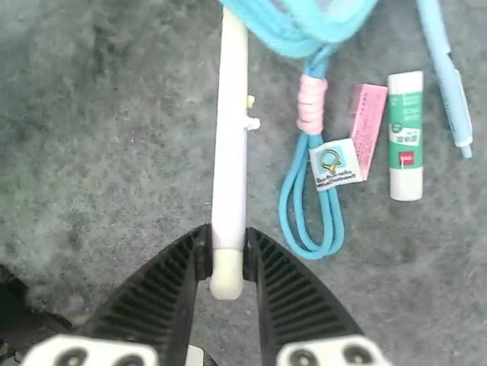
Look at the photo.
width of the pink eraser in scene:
1.7 centimetres.
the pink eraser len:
4.7 centimetres.
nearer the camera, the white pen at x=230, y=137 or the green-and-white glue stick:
The white pen.
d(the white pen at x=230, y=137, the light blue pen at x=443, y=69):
16.1 centimetres.
